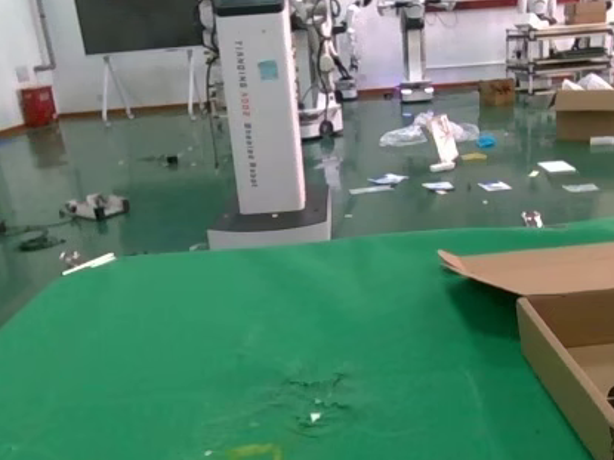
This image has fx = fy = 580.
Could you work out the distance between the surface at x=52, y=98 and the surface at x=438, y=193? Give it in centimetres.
Measured in 3D, the distance from the surface at x=52, y=98 to the surface at x=438, y=193 is 494.2 centimetres.
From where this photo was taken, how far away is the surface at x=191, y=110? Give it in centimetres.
The range from the camera to the surface at x=191, y=110 is 628.1 centimetres.
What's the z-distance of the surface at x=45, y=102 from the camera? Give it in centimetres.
In camera coordinates, the surface at x=45, y=102 has a depth of 650.4 centimetres.
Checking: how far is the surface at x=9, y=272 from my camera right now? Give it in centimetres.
The surface at x=9, y=272 appears at a camera distance of 296.8 centimetres.
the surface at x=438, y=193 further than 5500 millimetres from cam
No
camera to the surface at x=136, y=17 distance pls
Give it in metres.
From the viewpoint of this photo, the surface at x=136, y=17 is 6.063 metres away.
